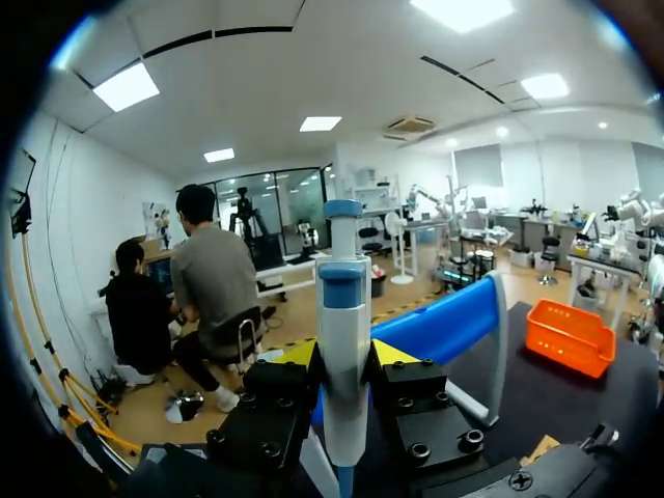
1. Which is the far one, the pipette at (344, 302) or point (170, 153)?
When the pipette at (344, 302) and point (170, 153) are compared by camera distance, the farther is point (170, 153).
2. Pick the nearer of point (419, 167) and point (383, 296).
Weighing point (419, 167) against point (383, 296) for camera distance, the nearer is point (383, 296).
3. which is deeper point (339, 121) or point (480, 105)
Between point (339, 121) and point (480, 105), the greater distance from the camera belongs to point (339, 121).
4. In this picture, how far from the camera is point (440, 101), in m?
Point (440, 101) sits 2.35 m from the camera.
